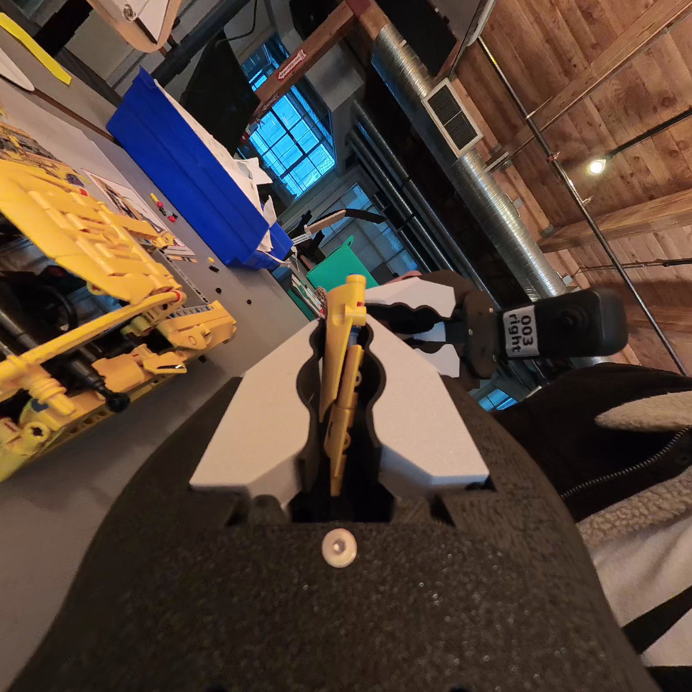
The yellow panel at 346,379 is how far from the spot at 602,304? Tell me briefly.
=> Straight line: 18 cm.
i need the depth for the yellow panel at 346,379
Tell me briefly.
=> 11 cm or so.
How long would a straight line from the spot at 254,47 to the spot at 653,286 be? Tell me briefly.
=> Roughly 646 cm in a straight line.
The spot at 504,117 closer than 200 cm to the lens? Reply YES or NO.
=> NO.
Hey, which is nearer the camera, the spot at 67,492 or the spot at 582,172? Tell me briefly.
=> The spot at 67,492 is closest.
